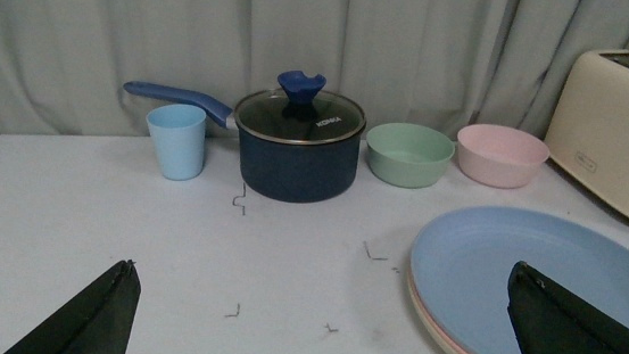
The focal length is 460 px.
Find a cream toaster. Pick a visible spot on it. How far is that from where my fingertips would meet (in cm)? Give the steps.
Where the fingertips would meet: pixel (312, 265), depth ≈ 10.2 cm
Cream toaster: pixel (593, 129), depth ≈ 58.0 cm
Ahead = object depth - fingertip depth = 58.0 - 10.2 = 47.8 cm
Right of the fingertips ≈ 40.4 cm
Down from the fingertips ≈ -7.3 cm
Straight-line distance = √(ahead² + right² + down²) = √(47.8² + 40.4² + (-7.3)²) = 63.0 cm
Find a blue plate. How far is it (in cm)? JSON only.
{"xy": [466, 253], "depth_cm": 47.4}
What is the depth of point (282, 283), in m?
0.451
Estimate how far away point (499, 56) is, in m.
0.635
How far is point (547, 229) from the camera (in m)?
0.481
